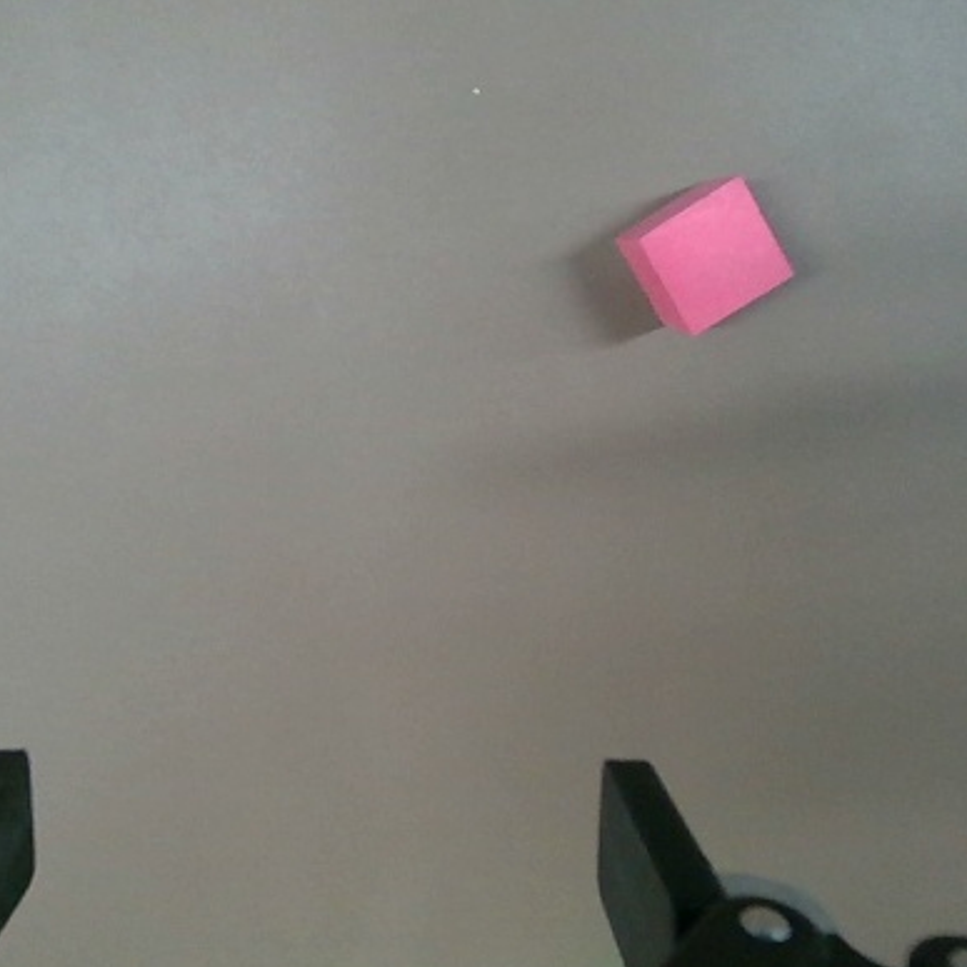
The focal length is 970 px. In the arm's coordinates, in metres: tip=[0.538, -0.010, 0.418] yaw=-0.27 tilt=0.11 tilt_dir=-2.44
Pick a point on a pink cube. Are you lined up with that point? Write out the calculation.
Pink cube: at (705, 256)
Spot straight below the gripper: (403, 426)
Offset right in the picture ≈ 0.158 m
Offset up in the picture ≈ 0.096 m
Picture right, in the arm's axes = (cos(yaw), sin(yaw)) = (cos(-0.27), sin(-0.27)) = (0.964, -0.267)
Picture up, in the arm's axes = (-sin(yaw), cos(yaw)) = (0.267, 0.964)
Move = offset right × picture right + offset up × picture up = 0.158 × (0.964, -0.267) + 0.096 × (0.267, 0.964) = (0.178, 0.050) m
Goal = tip + move = (0.538, -0.010) + (0.178, 0.050) = (0.716, 0.040) m
Length of the move = √(0.178² + 0.050²) = 0.185 m
Lined up (within 0.02 m)? 0.185 ≥ 0.02, so no
